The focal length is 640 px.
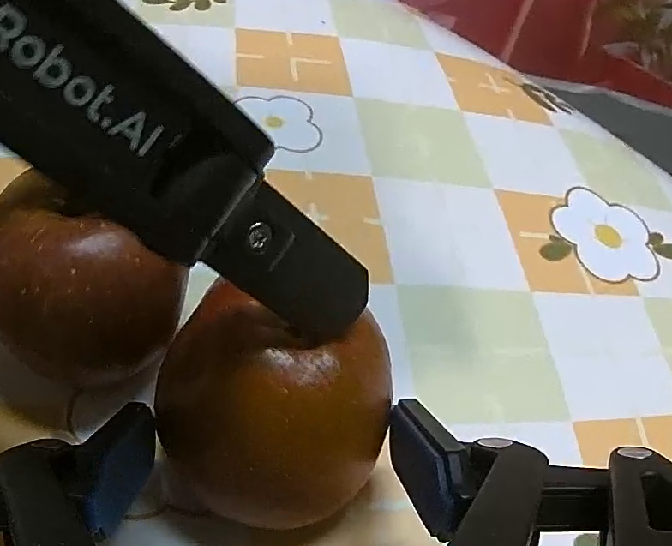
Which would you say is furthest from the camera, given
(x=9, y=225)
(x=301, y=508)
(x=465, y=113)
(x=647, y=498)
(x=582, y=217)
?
(x=465, y=113)

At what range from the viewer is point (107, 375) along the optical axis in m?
0.16

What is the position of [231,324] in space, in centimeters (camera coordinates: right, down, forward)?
(-2.0, 1.0, 12.4)

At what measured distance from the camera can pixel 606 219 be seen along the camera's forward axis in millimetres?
275

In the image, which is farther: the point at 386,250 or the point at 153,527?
the point at 386,250

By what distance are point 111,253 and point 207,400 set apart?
2.02 inches

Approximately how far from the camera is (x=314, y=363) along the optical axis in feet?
0.40

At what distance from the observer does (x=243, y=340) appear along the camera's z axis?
0.400ft

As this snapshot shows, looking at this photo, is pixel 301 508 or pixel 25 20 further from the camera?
pixel 301 508

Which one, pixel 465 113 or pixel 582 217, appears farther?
pixel 465 113

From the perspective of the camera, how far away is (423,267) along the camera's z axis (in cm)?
23.6

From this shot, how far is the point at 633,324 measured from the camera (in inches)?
9.38

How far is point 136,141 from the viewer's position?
0.210 ft

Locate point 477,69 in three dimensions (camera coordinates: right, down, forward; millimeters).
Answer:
(80, -112, 337)

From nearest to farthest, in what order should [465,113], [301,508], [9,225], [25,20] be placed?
[25,20], [301,508], [9,225], [465,113]

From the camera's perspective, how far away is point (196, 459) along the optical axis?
0.407ft

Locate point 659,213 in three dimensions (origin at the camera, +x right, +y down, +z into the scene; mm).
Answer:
(162, -29, 289)

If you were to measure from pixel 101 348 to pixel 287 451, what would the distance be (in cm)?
6.1

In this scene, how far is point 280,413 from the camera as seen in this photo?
11.9cm

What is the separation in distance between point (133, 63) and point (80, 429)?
0.14 meters

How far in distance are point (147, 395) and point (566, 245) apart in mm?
177

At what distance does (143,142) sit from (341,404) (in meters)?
0.07

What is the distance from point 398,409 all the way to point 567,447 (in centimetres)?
9.6
